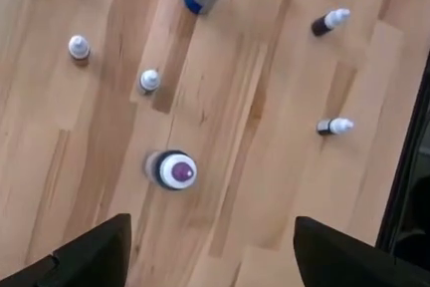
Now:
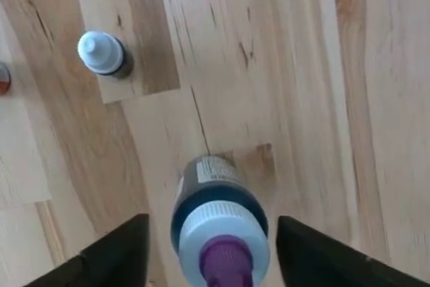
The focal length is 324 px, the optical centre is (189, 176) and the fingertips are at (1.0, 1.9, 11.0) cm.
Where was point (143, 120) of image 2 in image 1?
[144, 119]
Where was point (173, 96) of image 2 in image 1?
[163, 116]
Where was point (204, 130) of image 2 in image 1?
[169, 140]
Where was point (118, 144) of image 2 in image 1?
[125, 124]
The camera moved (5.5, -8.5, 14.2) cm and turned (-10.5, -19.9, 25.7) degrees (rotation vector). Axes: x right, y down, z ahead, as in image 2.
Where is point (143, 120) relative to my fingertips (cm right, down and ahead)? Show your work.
Same point in image 1: (144, 119)
Lens distortion: small
With the camera's turn undone = (144, 119) rotated by (10.5, 19.9, -25.7) degrees = (219, 58)
Parallax in x = 219 - 143 = 76 px
Pixels from centre = 219 - 189 = 30 px
Depth = (focal length * move right - pixels from centre * move ahead) / parallax = (324 * 5.5 - 30 * 14.2) / 76 = (1782 - 426) / 76 = 1356 / 76 = 17.8 cm
Right of the camera = (x - centre x) * depth / focal length = (143 - 189) * 17.8 / 324 = -2.5 cm
Down from the camera = (y - centre y) * depth / focal length = (120 - 176) * 17.8 / 324 = -3.1 cm
From the fingertips = (right, down, depth) - fingertips = (-2.5, -3.1, 17.8) - (1.0, 1.9, 11.0) = (-3.5, -5.0, 6.8) cm
Would the fingertips close on that exact spot? no
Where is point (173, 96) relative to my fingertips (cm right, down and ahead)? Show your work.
Same point in image 1: (163, 116)
Lens distortion: small
With the camera's turn undone = (163, 116) rotated by (10.5, 19.9, -25.7) degrees = (236, 44)
Parallax in x = 236 - 173 = 63 px
Pixels from centre = 236 - 189 = 47 px
Depth = (focal length * move right - pixels from centre * move ahead) / parallax = (324 * 5.5 - 47 * 14.2) / 63 = (1782 - 667.4) / 63 = 1114.6 / 63 = 17.7 cm
Right of the camera = (x - centre x) * depth / focal length = (173 - 189) * 17.7 / 324 = -0.9 cm
Down from the camera = (y - centre y) * depth / focal length = (96 - 176) * 17.7 / 324 = -4.4 cm
From the fingertips = (right, down, depth) - fingertips = (-0.9, -4.4, 17.7) - (1.0, 1.9, 11.0) = (-1.9, -6.3, 6.7) cm
Would the fingertips close on that exact spot? no
